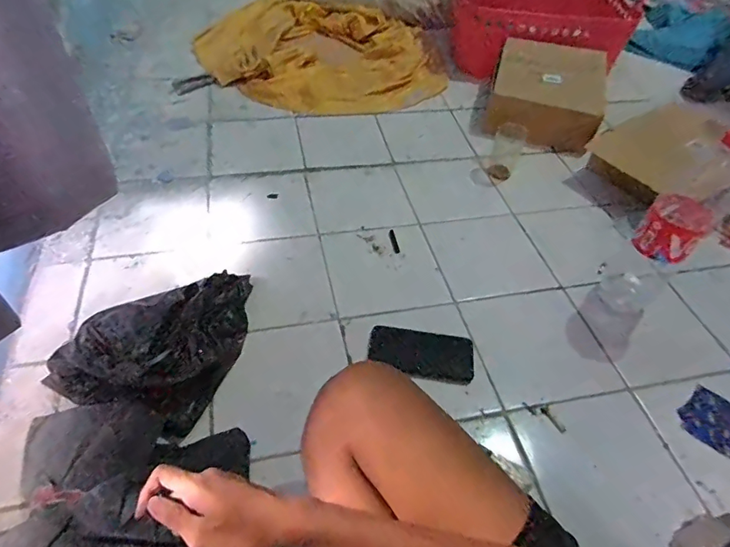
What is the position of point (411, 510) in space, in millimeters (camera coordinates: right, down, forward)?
(42, 212, 423)

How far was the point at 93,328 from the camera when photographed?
2.107ft

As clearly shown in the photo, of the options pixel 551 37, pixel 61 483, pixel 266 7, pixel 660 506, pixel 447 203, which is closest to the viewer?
pixel 61 483

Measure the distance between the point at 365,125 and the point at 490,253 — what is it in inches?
19.00

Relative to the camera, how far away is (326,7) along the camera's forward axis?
143.0cm

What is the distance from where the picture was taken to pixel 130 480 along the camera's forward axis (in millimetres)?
555

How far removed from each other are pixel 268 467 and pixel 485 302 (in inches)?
17.66

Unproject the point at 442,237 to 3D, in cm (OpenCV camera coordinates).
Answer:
(15.0, -7.0, 91.5)

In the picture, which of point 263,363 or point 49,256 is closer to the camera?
point 263,363

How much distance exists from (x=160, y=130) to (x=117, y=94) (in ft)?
0.60

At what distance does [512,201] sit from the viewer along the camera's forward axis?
111.2 centimetres

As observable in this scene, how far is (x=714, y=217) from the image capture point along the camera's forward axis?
98.4 cm

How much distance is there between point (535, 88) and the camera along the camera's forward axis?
122.4 cm

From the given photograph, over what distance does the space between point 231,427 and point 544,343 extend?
0.51m

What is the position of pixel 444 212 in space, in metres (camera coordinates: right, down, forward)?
(0.163, -0.126, 0.968)

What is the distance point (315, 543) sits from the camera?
39.0 cm

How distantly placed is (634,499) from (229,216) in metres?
0.79

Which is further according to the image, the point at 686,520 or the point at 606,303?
the point at 606,303

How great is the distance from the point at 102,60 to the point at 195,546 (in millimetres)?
1275

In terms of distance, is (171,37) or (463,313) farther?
(171,37)

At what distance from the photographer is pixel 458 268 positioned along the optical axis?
0.87m

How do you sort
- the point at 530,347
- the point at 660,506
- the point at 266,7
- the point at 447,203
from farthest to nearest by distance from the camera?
the point at 266,7 → the point at 447,203 → the point at 530,347 → the point at 660,506

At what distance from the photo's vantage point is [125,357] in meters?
0.63
